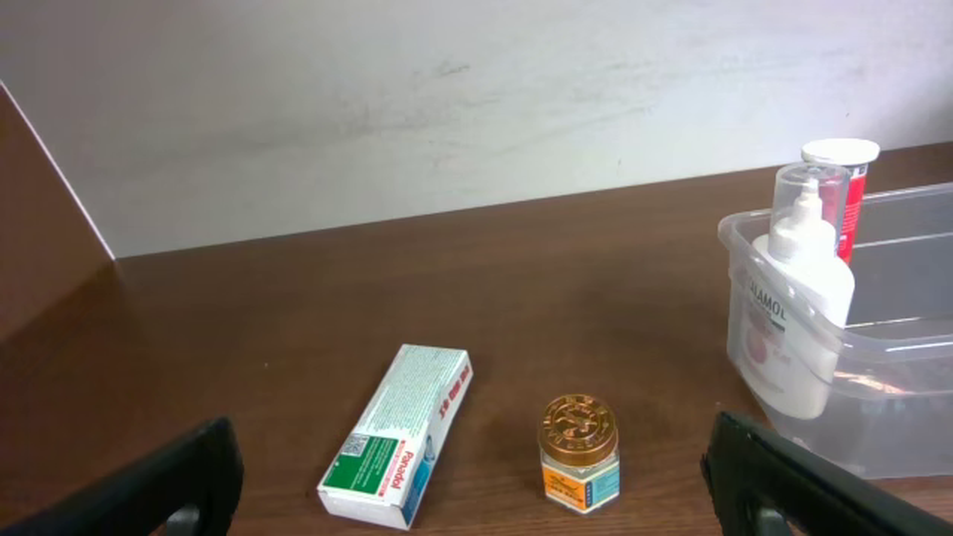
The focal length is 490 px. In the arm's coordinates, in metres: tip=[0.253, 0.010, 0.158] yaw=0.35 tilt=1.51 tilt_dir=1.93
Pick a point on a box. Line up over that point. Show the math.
Box: at (373, 486)
Where the gripper would land: below the image
Offset right in the image: about -0.077 m
Offset up in the image: about 0.096 m
Image right, in the arm's axes = (cos(yaw), sin(yaw)) = (cos(0.35), sin(0.35)) = (0.939, 0.343)
Image up, in the arm's axes = (-sin(yaw), cos(yaw)) = (-0.343, 0.939)
Move = offset right * image right + offset up * image up = -0.077 * (0.939, 0.343) + 0.096 * (-0.343, 0.939) = (-0.105, 0.064) m
Goal = tip + move = (0.253, 0.010) + (-0.105, 0.064) = (0.148, 0.074) m
Length of the move = sqrt((-0.105)^2 + 0.064^2) = 0.123 m
Lined up before moving (within 0.02 m)? 0.123 >= 0.02, so no
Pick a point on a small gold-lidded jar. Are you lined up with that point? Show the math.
Small gold-lidded jar: at (577, 429)
Where the gripper would land: below the image
Offset right in the image: about 0.032 m
Offset up in the image: about 0.102 m
Image right, in the arm's axes = (cos(yaw), sin(yaw)) = (cos(0.35), sin(0.35)) = (0.939, 0.343)
Image up, in the arm's axes = (-sin(yaw), cos(yaw)) = (-0.343, 0.939)
Move = offset right * image right + offset up * image up = 0.032 * (0.939, 0.343) + 0.102 * (-0.343, 0.939) = (-0.005, 0.107) m
Goal = tip + move = (0.253, 0.010) + (-0.005, 0.107) = (0.248, 0.117) m
Length of the move = sqrt((-0.005)^2 + 0.107^2) = 0.107 m
Lined up (within 0.02 m)? 0.107 >= 0.02, so no
